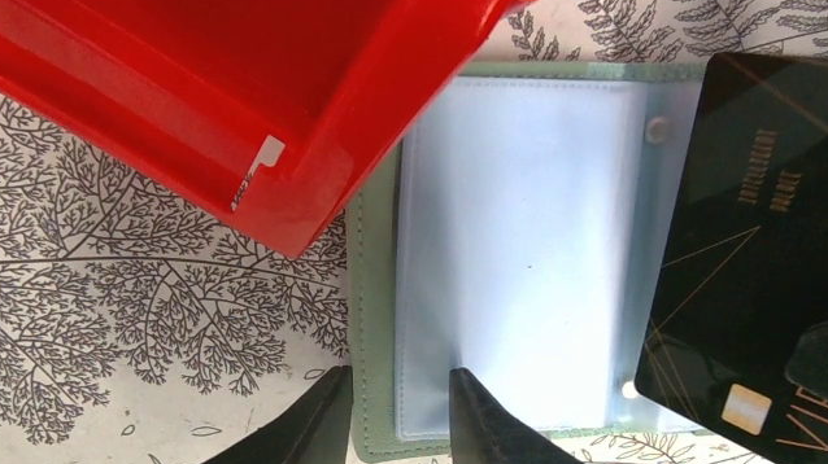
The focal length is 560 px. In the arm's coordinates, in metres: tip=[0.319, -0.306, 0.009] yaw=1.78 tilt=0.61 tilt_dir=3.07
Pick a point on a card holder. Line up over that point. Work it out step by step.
Card holder: at (534, 173)
Spot straight below the gripper: (400, 377)
Offset right in the image ≈ 0.033 m
Offset up in the image ≈ 0.053 m
Image right, in the arm's axes = (cos(yaw), sin(yaw)) = (cos(1.78), sin(1.78)) = (-0.208, 0.978)
Image up, in the arm's axes = (-sin(yaw), cos(yaw)) = (-0.978, -0.208)
Move = offset right × image right + offset up × image up = 0.033 × (-0.208, 0.978) + 0.053 × (-0.978, -0.208) = (-0.059, 0.021) m
Goal = tip + move = (0.319, -0.306) + (-0.059, 0.021) = (0.260, -0.285) m
Length of the move = √((-0.059)² + 0.021²) = 0.063 m
Lined up already (within 0.02 m)? 0.063 ≥ 0.02, so no
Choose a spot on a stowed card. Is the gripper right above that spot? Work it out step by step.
Stowed card: at (813, 240)
Spot straight below the gripper: (400, 377)
Offset right in the image ≈ 0.077 m
Offset up in the image ≈ 0.042 m
Image right, in the arm's axes = (cos(yaw), sin(yaw)) = (cos(1.78), sin(1.78)) = (-0.208, 0.978)
Image up, in the arm's axes = (-sin(yaw), cos(yaw)) = (-0.978, -0.208)
Move = offset right × image right + offset up × image up = 0.077 × (-0.208, 0.978) + 0.042 × (-0.978, -0.208) = (-0.057, 0.067) m
Goal = tip + move = (0.319, -0.306) + (-0.057, 0.067) = (0.262, -0.239) m
Length of the move = √((-0.057)² + 0.067²) = 0.088 m
Lined up (within 0.02 m)? 0.088 ≥ 0.02, so no
